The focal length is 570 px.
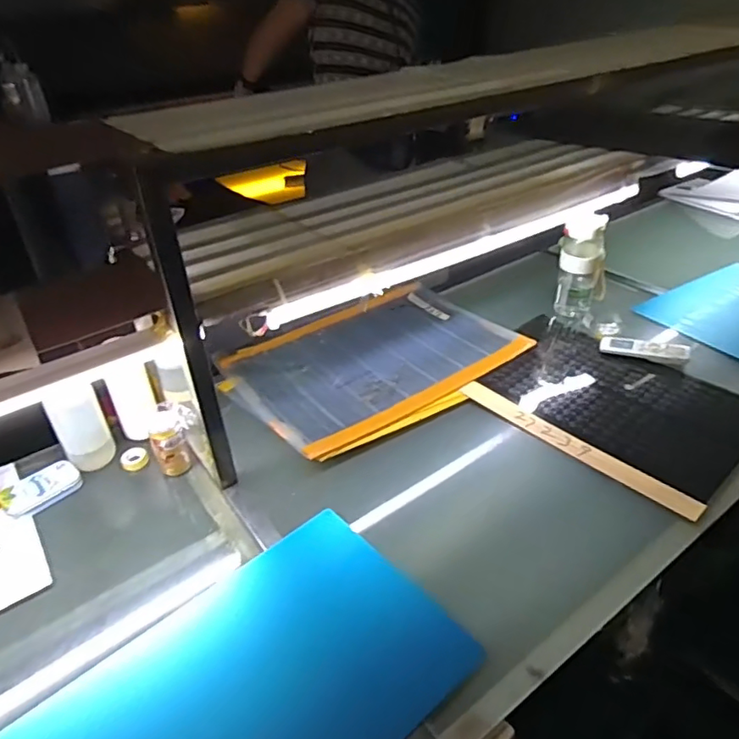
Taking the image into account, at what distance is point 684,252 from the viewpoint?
2.087 meters

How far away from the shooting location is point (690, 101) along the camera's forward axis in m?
2.101

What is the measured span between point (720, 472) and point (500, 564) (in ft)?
1.260

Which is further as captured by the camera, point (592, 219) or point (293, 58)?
point (293, 58)

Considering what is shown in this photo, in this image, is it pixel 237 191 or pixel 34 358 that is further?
pixel 237 191

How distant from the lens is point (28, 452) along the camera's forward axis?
1085mm

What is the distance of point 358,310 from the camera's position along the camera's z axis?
1.342 m

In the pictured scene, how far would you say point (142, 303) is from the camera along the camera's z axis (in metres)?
1.000

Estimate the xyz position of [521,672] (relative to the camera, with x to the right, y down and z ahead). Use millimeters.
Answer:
(177, 352, 667)

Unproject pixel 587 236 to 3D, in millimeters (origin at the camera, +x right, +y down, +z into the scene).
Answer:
(469, -287, 1234)

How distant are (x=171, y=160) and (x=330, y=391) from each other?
1.821ft

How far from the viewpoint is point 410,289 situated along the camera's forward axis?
1.476 m

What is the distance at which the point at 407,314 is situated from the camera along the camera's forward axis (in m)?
1.377

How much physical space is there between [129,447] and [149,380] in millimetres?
154

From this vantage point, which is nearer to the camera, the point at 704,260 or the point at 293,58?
the point at 293,58

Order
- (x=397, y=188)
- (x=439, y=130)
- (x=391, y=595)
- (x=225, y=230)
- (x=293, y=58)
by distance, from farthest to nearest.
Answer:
(x=439, y=130)
(x=293, y=58)
(x=397, y=188)
(x=225, y=230)
(x=391, y=595)

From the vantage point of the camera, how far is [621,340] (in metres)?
1.217

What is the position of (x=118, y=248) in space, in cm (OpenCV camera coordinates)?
(-42.2, -20.3, 96.5)

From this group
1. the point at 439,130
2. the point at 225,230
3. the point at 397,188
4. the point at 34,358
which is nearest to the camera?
the point at 34,358

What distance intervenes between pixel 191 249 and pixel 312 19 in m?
1.195

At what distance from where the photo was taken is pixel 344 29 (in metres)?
1.785

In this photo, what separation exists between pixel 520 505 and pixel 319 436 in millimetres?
364

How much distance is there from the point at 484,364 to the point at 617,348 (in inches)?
11.43
